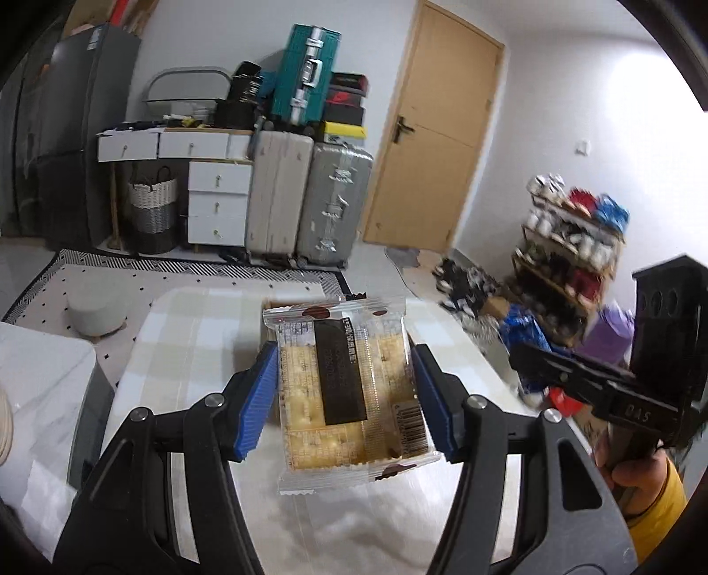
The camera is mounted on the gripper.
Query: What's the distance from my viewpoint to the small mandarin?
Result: I don't see any small mandarin in this image.
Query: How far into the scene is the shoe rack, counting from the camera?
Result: roughly 3.8 ft
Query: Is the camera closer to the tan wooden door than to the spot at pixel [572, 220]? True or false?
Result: false
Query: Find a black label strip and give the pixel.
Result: [345, 389]
